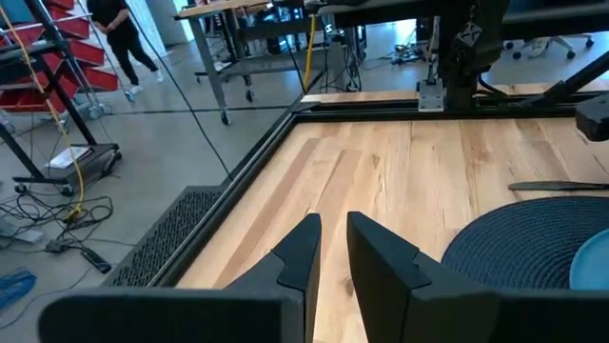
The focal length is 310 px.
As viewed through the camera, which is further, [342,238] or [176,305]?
[342,238]

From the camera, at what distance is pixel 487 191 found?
448 mm

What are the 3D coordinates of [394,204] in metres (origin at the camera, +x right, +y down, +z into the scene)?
(0.130, 0.045, 0.460)

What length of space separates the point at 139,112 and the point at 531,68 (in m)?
4.211

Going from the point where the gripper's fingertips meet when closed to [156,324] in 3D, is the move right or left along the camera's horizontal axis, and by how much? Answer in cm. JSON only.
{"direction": "left", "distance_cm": 2.7}

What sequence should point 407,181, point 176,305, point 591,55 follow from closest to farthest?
1. point 176,305
2. point 407,181
3. point 591,55

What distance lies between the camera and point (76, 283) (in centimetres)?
157.1

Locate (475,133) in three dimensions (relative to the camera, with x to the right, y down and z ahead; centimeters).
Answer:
(31.9, -7.6, 58.0)

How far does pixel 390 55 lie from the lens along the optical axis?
368.4 centimetres

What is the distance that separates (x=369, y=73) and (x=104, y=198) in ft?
9.200

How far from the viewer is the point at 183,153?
8.526ft

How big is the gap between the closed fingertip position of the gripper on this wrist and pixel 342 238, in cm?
32.2

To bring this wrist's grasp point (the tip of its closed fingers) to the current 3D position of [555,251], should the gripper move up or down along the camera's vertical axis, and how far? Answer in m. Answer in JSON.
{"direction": "down", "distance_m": 0.068}

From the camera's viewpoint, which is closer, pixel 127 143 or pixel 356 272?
pixel 356 272

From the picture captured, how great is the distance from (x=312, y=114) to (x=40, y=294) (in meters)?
1.753

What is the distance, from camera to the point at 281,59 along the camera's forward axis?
3.037 meters

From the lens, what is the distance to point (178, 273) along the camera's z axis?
0.413 metres

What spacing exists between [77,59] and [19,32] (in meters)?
1.395

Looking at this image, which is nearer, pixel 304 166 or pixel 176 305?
pixel 176 305

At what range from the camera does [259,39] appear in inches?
122.75

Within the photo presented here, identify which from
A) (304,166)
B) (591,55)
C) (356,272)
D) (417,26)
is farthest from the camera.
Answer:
(417,26)

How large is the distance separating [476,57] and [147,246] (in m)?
0.875

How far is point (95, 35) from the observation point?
365.3cm

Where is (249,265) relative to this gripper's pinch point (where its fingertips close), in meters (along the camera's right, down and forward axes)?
(-0.087, 0.102, 0.302)

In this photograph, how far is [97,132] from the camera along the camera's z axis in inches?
131.79

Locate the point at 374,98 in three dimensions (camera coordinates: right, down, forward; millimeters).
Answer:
(170, -190, 776)

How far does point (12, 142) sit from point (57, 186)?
414 mm
